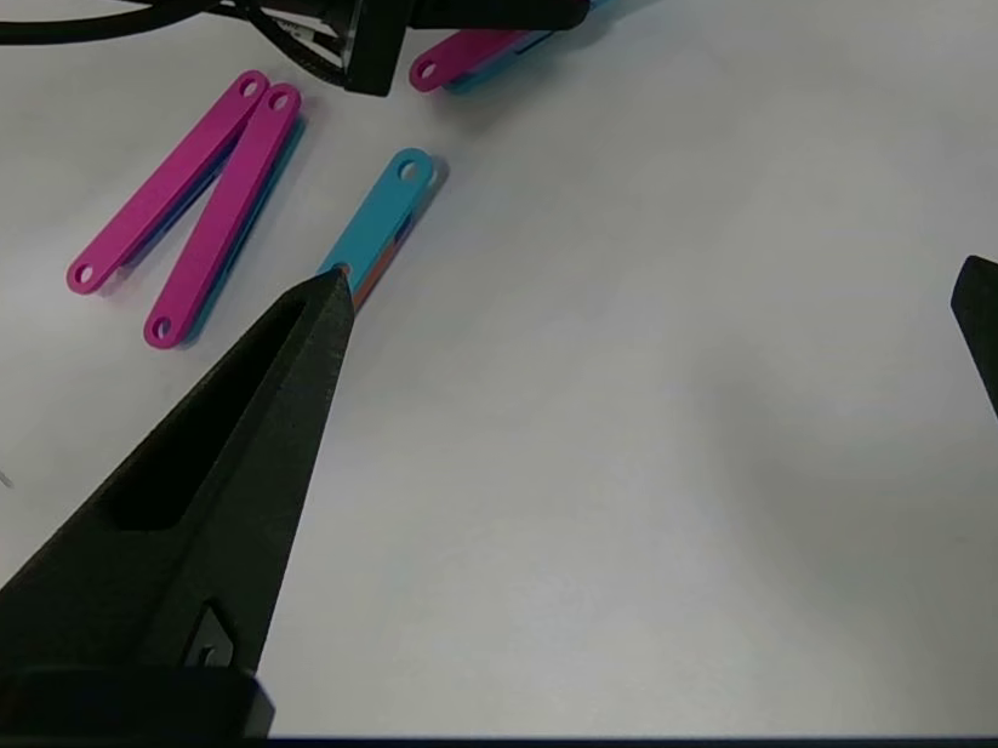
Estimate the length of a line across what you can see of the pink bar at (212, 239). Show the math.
Actual size ≈ 12.8 cm
Endpoints: (158, 347), (290, 86)
Size in the image = √((290 - 158)² + (347 - 86)²) = 292 px
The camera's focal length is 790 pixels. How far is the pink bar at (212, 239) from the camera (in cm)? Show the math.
Depth = focal length × actual size / size in the image = 790 × 12.8 / 292 = 34.6 cm
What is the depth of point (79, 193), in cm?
38.6
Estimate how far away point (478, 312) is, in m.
0.31
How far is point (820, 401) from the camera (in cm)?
26.3
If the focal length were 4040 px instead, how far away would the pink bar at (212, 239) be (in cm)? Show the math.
Depth = focal length × actual size / size in the image = 4040 × 12.8 / 292 = 177.1 cm
